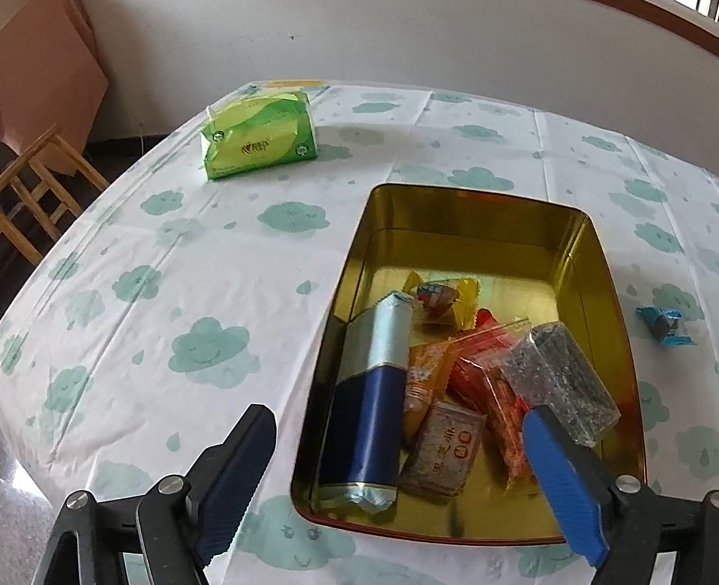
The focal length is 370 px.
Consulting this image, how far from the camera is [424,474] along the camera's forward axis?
164 millimetres

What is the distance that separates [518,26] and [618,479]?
1.23 meters

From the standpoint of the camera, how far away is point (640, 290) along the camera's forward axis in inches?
9.97

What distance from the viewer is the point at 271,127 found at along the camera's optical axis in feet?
1.21

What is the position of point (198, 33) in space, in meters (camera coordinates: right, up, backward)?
(-0.745, 1.139, -1.198)

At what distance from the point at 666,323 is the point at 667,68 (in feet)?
3.70

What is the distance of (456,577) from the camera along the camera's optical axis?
0.15m

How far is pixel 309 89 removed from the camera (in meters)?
0.57

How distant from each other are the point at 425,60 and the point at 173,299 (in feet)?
3.75

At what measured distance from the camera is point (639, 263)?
0.896ft

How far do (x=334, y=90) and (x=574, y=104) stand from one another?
2.847 ft

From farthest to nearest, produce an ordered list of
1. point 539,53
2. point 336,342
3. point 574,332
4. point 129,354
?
1. point 539,53
2. point 129,354
3. point 574,332
4. point 336,342

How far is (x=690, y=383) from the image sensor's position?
192 mm

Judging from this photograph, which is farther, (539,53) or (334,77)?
(334,77)

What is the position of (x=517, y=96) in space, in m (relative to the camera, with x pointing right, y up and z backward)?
(0.499, 0.659, -1.000)

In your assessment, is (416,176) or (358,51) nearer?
(416,176)

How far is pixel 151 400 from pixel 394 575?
0.654ft

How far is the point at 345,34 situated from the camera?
1.06 metres

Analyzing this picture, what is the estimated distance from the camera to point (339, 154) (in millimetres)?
405

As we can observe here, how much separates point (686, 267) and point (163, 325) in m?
0.50

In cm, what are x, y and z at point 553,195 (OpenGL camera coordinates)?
(20.3, 10.6, -33.9)

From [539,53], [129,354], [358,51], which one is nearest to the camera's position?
[129,354]

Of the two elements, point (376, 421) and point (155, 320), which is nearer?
point (376, 421)
